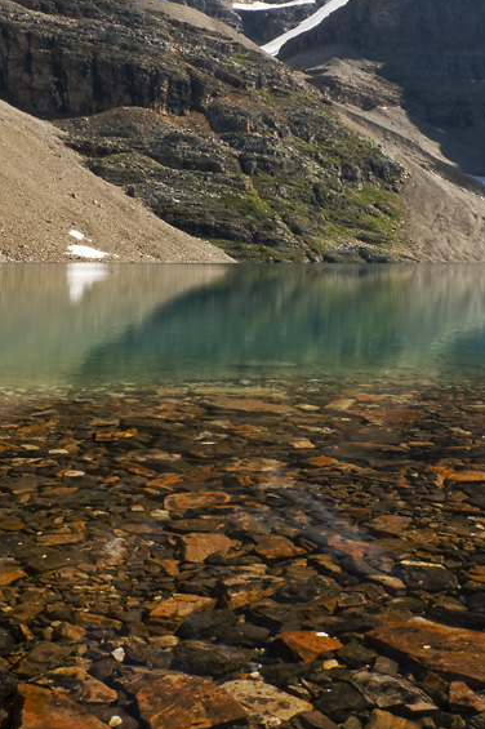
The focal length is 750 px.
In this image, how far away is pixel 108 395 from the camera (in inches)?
702

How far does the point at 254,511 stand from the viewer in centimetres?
985

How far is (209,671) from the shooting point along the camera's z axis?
629 centimetres

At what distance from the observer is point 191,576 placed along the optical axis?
26.2 feet

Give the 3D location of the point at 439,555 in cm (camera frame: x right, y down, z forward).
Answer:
(221, 212, 858)

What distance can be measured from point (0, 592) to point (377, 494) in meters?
5.30

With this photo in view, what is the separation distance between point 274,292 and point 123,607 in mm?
50879

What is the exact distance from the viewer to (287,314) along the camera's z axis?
134ft

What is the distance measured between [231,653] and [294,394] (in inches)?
479

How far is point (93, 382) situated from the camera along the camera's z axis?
767 inches

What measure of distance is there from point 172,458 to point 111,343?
50.1 ft

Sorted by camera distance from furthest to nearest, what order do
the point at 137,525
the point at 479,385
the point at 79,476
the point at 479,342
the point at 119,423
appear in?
the point at 479,342 → the point at 479,385 → the point at 119,423 → the point at 79,476 → the point at 137,525

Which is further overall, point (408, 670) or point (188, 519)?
point (188, 519)

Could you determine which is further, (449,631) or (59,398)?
(59,398)

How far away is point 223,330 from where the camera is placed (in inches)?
1270

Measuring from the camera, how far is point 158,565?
8228 mm

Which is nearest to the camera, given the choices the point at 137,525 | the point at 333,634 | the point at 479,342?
the point at 333,634

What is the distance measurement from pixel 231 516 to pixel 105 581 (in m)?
2.19

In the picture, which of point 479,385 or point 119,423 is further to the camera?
point 479,385

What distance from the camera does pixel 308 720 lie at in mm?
5711

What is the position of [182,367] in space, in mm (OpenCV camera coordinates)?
(-1791, 55, 22517)

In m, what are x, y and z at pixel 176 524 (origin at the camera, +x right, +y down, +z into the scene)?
(-0.80, 1.92, 9.35)

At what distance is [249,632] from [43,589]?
2119 mm
